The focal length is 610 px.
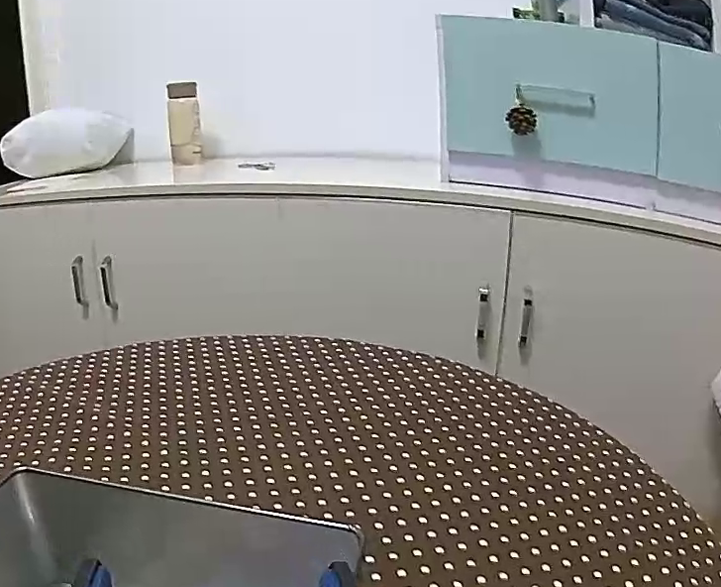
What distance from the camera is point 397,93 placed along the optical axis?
1344 millimetres

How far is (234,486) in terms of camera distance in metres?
0.31

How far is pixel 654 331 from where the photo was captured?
920 mm

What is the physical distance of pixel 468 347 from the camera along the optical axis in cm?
99.9

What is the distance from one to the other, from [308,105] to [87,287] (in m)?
0.66

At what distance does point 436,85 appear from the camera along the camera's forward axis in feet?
4.33

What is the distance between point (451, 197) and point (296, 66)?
2.087 feet

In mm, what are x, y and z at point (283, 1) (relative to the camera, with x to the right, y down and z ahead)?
(-139, -694, 1327)

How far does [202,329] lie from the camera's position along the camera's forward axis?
109.4 cm

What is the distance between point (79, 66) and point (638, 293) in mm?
1437

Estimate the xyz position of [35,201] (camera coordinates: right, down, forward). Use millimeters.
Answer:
(-625, -206, 1085)

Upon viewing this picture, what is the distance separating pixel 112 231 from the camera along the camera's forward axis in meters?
1.07

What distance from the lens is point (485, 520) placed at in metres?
0.29

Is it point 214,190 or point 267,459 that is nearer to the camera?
point 267,459

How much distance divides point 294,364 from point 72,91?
1.41 metres

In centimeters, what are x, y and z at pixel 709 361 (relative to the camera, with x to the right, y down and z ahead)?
(59.2, 7.6, 90.5)

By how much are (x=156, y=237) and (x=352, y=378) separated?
2.386ft

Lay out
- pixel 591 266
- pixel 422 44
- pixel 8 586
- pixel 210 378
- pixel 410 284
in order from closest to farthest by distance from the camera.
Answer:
1. pixel 8 586
2. pixel 210 378
3. pixel 591 266
4. pixel 410 284
5. pixel 422 44

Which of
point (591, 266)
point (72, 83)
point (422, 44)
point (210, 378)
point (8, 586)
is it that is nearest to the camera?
point (8, 586)

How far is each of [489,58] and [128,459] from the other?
86.4 centimetres

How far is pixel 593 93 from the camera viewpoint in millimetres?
930

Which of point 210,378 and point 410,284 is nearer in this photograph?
point 210,378

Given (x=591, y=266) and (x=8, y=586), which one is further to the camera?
(x=591, y=266)
